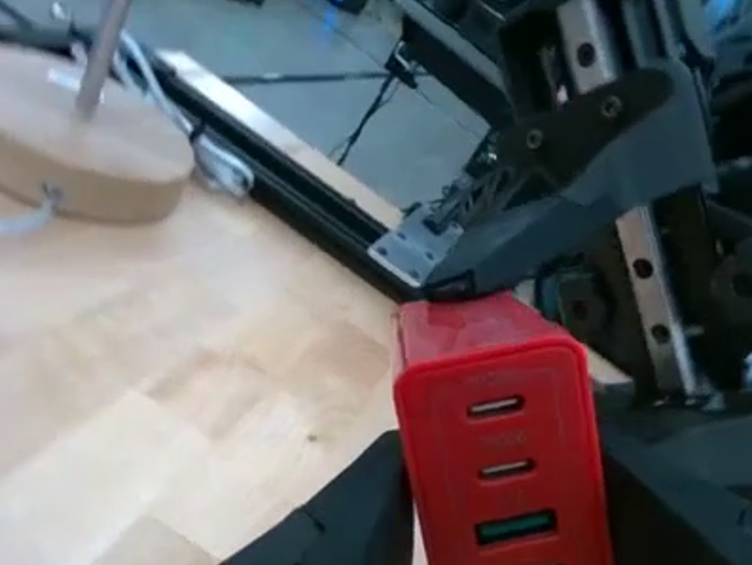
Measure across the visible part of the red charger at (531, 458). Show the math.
True size ~ 2.7 cm
Endpoints: (411, 481), (597, 446)
Size in the image = sqrt((597 - 411)**2 + (481 - 446)**2) = 189 px
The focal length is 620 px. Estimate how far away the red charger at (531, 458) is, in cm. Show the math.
Distance from the camera = focal length * true size / size in the image = 620 * 2.7 / 189 = 8.9 cm
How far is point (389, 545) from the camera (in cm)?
7.8
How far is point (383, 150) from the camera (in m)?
3.131
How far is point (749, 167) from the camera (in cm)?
17.0
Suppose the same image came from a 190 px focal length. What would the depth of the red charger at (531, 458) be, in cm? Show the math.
Distance from the camera = focal length * true size / size in the image = 190 * 2.7 / 189 = 2.7 cm
